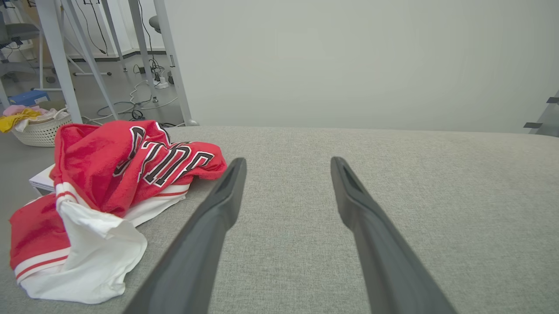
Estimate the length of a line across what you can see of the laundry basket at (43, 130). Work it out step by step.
Physical span: about 12.1 cm
Edges: (40, 122), (50, 146)
Apparent span = sqrt((50 - 40)^2 + (146 - 122)^2) = 26 px
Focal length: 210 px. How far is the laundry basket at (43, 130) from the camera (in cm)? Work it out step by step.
Distance from the camera = focal length * physical span / apparent span = 210 * 12.1 / 26 = 97.7 cm
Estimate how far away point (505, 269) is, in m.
0.204
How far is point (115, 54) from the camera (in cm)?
239.5
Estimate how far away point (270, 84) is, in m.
0.644
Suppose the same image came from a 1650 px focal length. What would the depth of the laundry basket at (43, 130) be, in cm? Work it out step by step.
Distance from the camera = focal length * physical span / apparent span = 1650 * 12.1 / 26 = 767.9 cm
